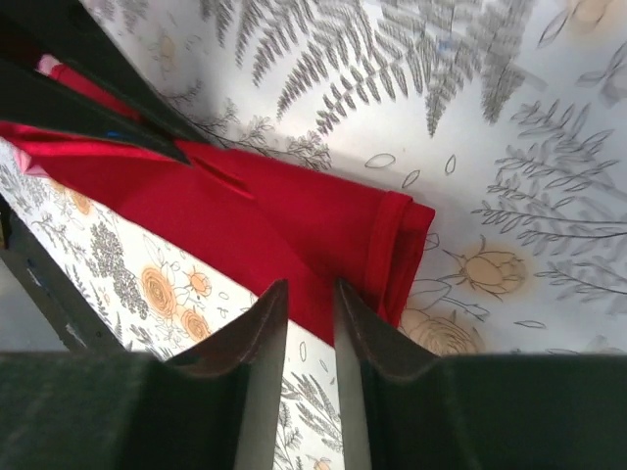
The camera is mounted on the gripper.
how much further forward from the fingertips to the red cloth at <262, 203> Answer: Approximately 1.5in.
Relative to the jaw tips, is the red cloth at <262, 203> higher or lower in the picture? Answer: In the picture, the red cloth at <262, 203> appears higher than the jaw tips.
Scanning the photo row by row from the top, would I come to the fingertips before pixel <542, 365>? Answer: Yes.
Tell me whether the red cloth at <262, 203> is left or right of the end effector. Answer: I'm going with left.
